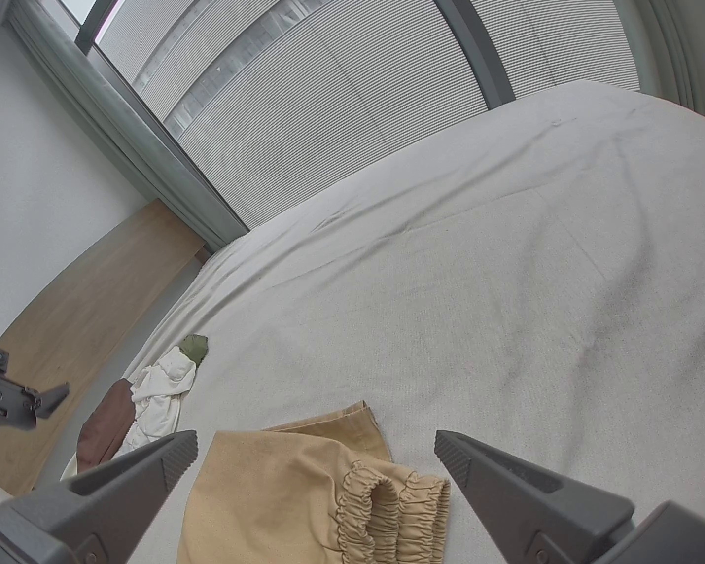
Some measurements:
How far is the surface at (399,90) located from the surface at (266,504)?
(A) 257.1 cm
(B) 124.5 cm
B
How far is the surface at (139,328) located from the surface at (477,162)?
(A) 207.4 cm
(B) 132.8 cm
B
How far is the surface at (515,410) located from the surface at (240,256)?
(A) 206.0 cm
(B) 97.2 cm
B
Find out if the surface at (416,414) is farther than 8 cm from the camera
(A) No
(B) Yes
B
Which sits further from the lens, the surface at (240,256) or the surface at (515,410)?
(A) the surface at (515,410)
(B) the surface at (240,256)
B
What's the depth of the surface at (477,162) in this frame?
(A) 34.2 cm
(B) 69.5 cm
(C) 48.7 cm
C
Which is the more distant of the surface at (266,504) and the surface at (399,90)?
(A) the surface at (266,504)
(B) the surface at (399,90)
B
